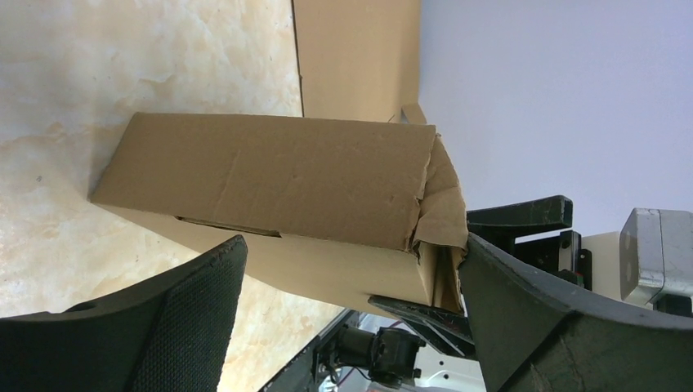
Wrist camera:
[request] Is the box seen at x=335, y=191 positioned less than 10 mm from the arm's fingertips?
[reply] Nope.
